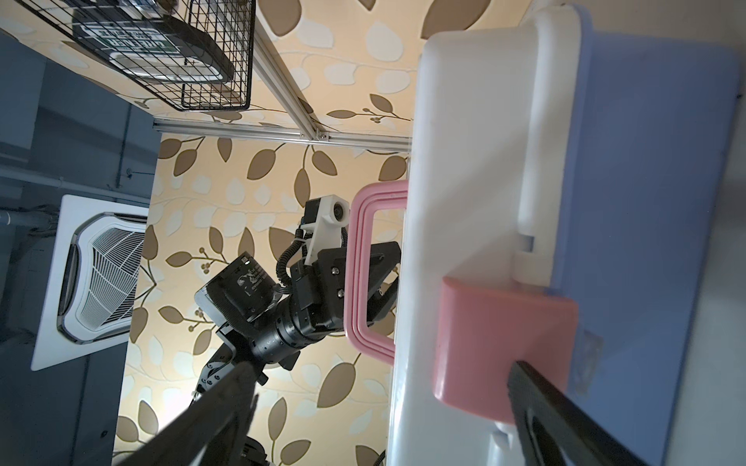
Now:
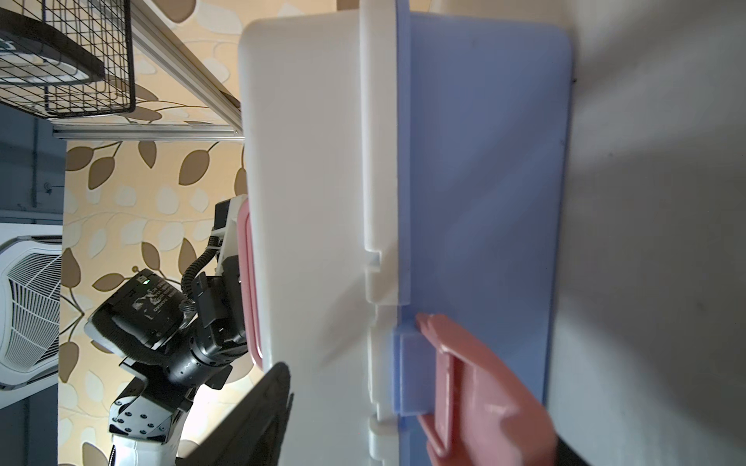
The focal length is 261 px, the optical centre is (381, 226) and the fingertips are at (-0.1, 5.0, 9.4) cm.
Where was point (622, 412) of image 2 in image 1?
out of view
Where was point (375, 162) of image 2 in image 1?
[544, 156]
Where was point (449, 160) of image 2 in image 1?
[607, 161]
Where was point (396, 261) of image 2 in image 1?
[553, 245]
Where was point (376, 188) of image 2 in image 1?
[542, 179]
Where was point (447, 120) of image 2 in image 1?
[610, 125]
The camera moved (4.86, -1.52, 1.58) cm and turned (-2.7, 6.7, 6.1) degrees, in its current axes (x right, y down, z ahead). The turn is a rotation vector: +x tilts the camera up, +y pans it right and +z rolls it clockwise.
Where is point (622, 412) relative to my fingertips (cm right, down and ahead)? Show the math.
Match in image 1: out of view, so can't triangulate
Depth ≈ 8.4 cm
Right of the camera ≈ 7.7 cm
Down from the camera ≈ 5.6 cm
From the fingertips = (right, down, depth) - fingertips = (7.7, 5.6, 8.4) - (-0.1, 5.0, 9.4) = (7.8, 0.6, -1.0) cm
Would closing now pinch that exact spot? no
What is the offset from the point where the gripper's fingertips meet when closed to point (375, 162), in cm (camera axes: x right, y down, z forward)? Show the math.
Match in image 1: (544, 156)
Lens distortion: small
Corrected for the turn = (544, 156) rotated by (2.7, -6.7, -6.1) degrees = (498, 133)
Parallax in x = 498 - 375 = 123 px
Pixels from centre = 498 - 381 = 117 px
Depth = (focal length × move right - pixels from centre × move ahead) / parallax = (261 × 4.86 - 117 × 1.58) / 123 = (1268.46 - 184.86) / 123 = 1083.6 / 123 = 8.8 cm
Right of the camera ≈ -0.2 cm
Down from the camera ≈ -2.0 cm
From the fingertips = (right, down, depth) - fingertips = (-0.2, -2.0, 8.8) - (-0.1, 5.0, 9.4) = (-0.1, -7.0, -0.6) cm
Would closing now pinch that exact spot? no
